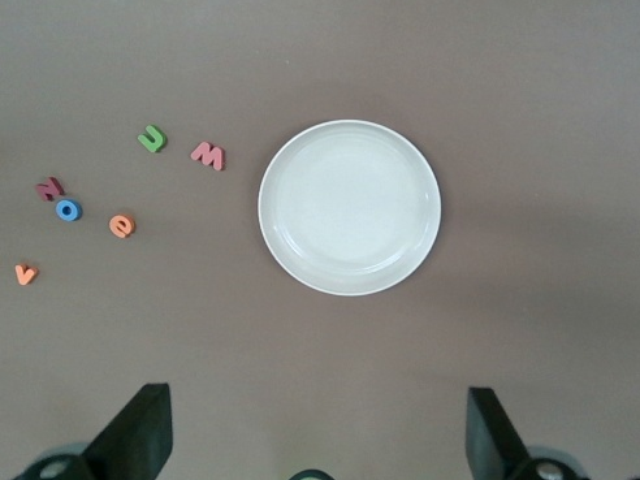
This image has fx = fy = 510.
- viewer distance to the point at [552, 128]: 51.5 cm.
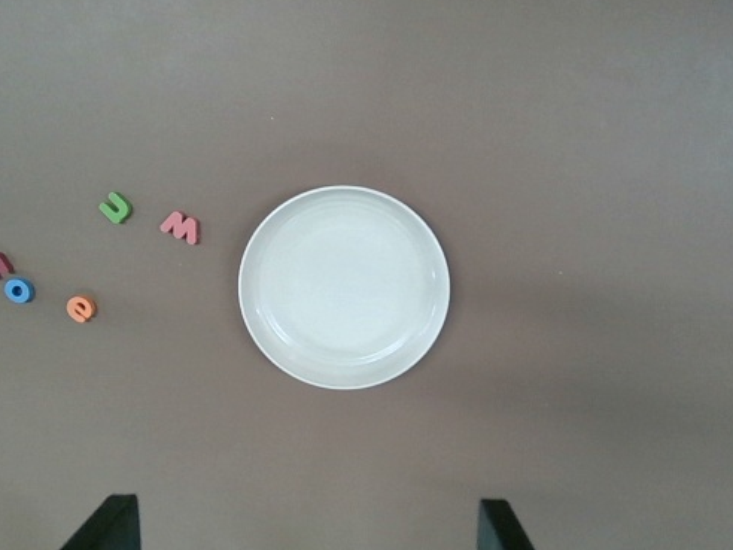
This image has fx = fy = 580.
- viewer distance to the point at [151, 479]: 62.5 cm.
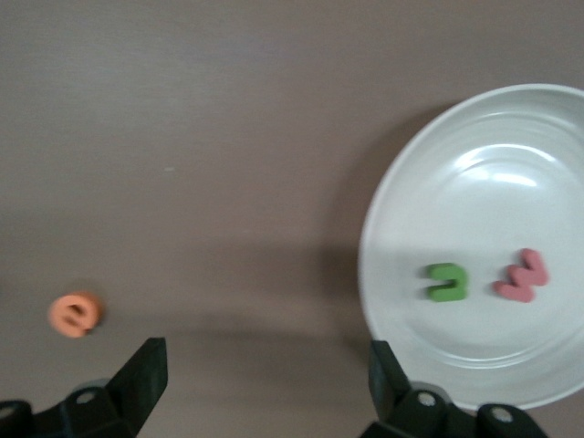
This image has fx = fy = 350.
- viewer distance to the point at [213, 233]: 21.8 cm.
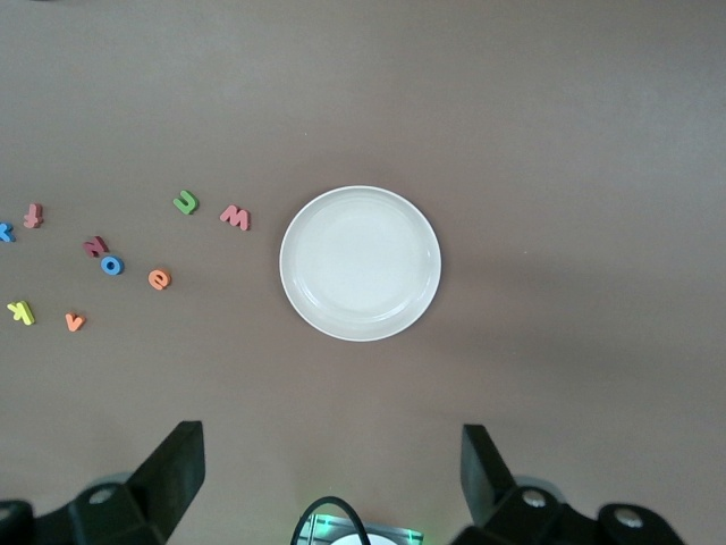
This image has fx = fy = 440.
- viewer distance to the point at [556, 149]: 51.4 cm.
